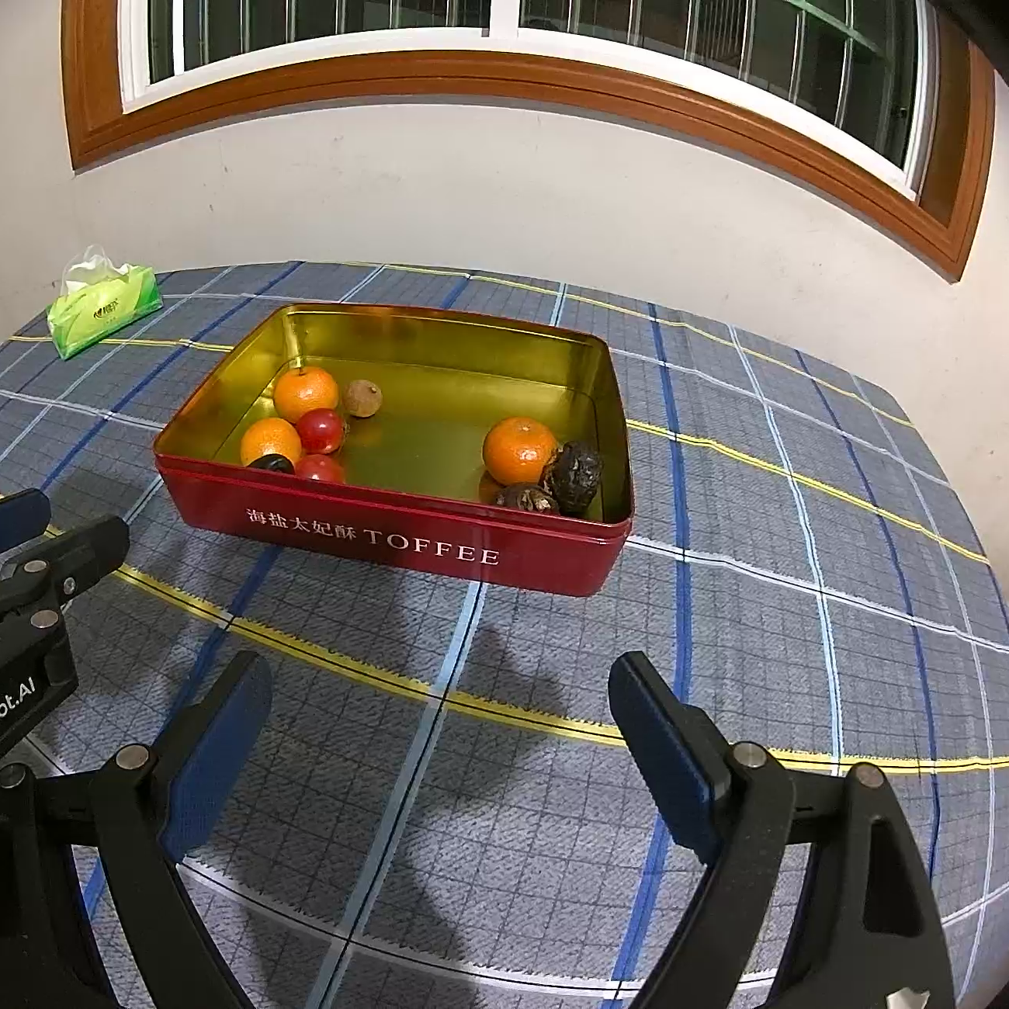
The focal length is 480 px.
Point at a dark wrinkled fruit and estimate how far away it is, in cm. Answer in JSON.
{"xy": [574, 471], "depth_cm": 23.0}
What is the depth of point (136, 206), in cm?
58.3
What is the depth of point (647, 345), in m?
0.40
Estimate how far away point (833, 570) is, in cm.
23.7
